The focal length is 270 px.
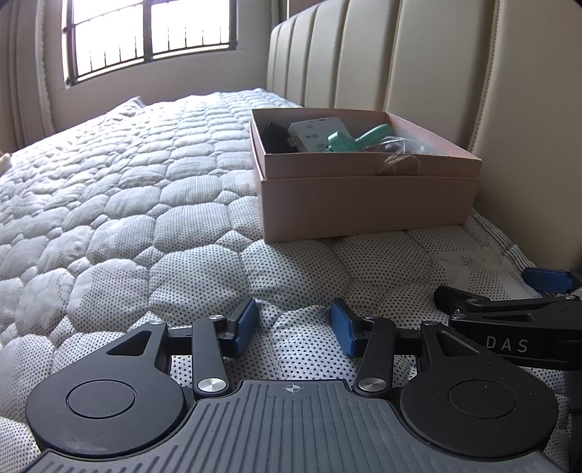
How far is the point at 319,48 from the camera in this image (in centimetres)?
55.6

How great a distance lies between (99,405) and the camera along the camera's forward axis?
4.5 centimetres

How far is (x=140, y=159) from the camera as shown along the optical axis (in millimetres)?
372

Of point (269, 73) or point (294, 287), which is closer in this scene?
point (294, 287)

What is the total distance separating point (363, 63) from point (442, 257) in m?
0.391

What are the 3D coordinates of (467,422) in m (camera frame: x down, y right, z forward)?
(0.042, 0.041, 0.042)

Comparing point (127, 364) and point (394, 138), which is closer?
point (127, 364)

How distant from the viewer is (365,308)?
0.164m

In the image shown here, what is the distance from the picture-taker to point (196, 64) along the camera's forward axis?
63.63 inches

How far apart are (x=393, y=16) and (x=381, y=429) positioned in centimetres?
49.1

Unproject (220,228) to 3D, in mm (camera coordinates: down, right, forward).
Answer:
(-9, -57, 217)

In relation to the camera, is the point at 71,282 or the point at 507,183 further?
the point at 507,183

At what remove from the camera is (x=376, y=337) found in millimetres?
87

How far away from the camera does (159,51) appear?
1485 mm

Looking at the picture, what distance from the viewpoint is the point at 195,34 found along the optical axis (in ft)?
4.946

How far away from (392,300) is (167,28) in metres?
2.234

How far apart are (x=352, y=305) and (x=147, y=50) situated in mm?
2208

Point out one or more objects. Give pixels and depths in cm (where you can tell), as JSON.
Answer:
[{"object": "quilted mattress", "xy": [127, 203], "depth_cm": 25.8}, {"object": "barred window", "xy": [149, 32]}, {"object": "pink cardboard box", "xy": [367, 203], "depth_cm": 19.7}]
